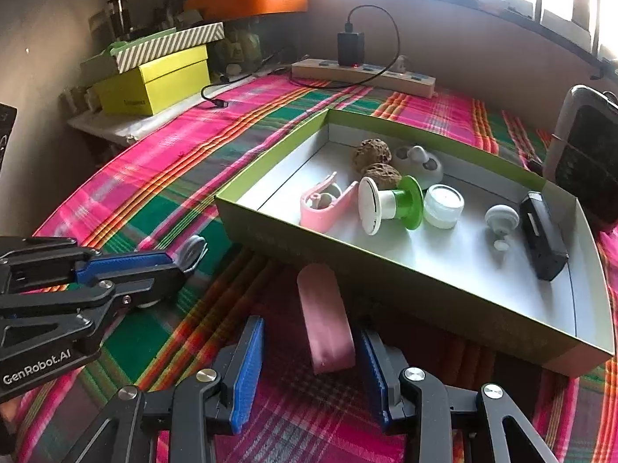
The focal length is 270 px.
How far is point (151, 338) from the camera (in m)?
0.126
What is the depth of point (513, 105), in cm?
35.3
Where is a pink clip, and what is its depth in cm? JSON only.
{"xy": [320, 197], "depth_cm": 16.1}
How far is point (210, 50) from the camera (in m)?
0.445
